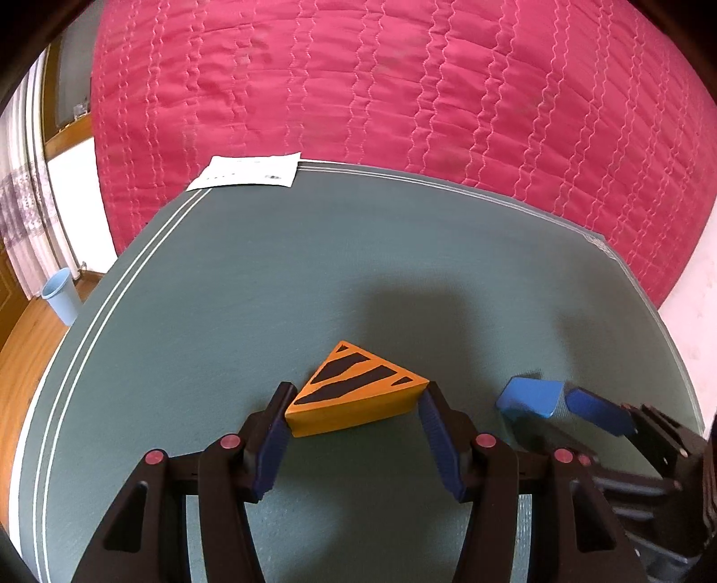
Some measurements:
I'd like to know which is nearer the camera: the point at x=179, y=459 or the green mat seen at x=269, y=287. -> point at x=179, y=459
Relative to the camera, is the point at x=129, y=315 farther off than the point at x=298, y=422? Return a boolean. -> true
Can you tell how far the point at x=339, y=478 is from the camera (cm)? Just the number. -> 11.7
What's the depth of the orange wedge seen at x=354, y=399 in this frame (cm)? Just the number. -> 10.2
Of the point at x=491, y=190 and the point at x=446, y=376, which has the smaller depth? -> point at x=446, y=376
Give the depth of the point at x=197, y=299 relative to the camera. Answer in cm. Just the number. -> 17.8
